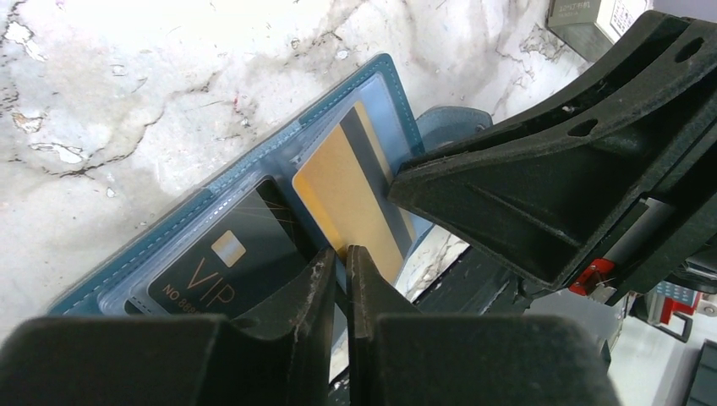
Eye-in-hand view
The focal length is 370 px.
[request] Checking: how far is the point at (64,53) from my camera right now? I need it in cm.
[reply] It's roughly 9.5 cm from the lens.
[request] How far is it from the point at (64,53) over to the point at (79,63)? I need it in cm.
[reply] Estimated: 0.3 cm.
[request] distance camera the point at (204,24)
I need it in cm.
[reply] Close to 11.5 cm.
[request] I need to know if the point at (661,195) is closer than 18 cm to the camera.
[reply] Yes
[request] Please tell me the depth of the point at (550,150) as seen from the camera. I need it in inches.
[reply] 5.0 in, roughly.
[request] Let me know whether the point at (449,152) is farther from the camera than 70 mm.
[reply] Yes
